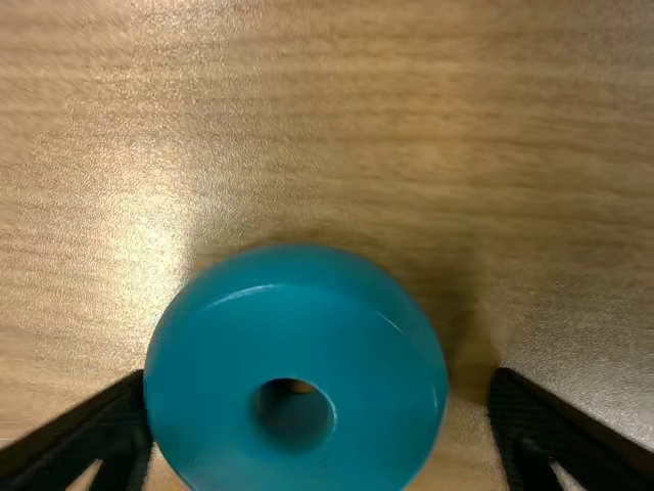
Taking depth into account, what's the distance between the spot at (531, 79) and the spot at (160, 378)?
9cm.
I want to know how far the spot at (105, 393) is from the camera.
8cm.
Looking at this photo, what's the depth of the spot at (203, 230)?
9cm.
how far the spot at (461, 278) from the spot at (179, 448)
7cm.
